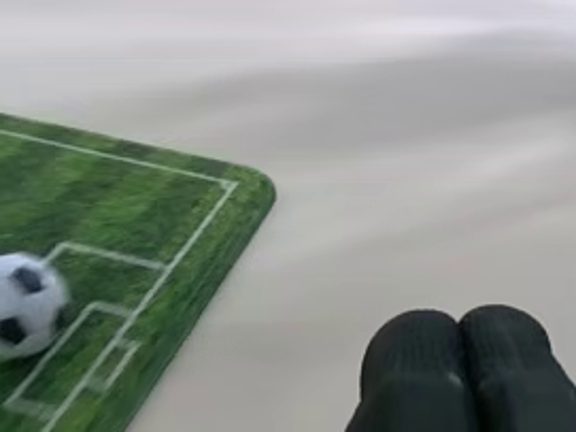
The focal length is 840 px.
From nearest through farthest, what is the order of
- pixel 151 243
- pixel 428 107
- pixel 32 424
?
pixel 32 424 < pixel 151 243 < pixel 428 107

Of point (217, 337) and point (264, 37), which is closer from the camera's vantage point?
point (217, 337)

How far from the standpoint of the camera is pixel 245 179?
250 millimetres

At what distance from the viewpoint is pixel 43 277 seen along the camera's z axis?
0.187m

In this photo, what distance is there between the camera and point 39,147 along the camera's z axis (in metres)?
0.258

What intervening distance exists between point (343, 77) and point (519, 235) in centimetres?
11.7

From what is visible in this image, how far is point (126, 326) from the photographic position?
0.620ft

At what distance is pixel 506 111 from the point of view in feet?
1.037

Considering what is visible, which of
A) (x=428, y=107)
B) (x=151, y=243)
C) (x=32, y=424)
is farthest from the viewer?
(x=428, y=107)

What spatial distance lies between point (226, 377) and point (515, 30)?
0.908 feet

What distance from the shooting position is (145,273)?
20.7 cm

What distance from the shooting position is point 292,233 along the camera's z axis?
0.761ft

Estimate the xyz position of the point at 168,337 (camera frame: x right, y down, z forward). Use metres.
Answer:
(-0.026, 0.027, 0.187)

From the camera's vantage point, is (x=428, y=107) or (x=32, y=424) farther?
(x=428, y=107)

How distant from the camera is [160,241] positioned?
21.9 cm

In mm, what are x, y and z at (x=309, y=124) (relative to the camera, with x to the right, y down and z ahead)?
(8, -31, 292)

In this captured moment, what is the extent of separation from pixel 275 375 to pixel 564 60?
0.812ft

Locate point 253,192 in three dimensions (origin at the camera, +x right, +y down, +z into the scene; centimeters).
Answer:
(-0.9, -0.6, 24.4)

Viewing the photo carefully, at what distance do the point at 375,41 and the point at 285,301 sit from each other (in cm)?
19.4

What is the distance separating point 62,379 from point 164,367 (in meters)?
0.021

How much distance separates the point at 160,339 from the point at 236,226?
50 mm

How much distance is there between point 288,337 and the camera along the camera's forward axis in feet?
0.633

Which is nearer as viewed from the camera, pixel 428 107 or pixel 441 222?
pixel 441 222
